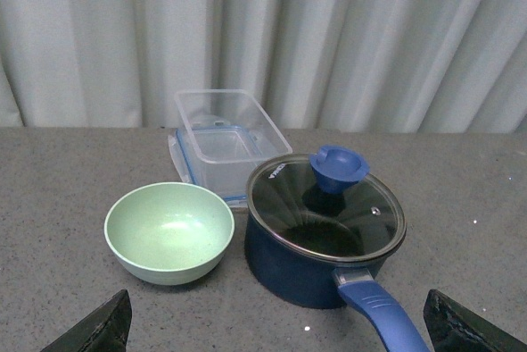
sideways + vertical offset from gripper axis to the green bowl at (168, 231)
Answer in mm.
97 millimeters left / 157 millimeters down.
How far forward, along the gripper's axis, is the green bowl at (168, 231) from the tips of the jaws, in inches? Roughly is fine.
11 inches.
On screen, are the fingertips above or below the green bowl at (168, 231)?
Below.
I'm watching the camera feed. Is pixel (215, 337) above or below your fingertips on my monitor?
Below.
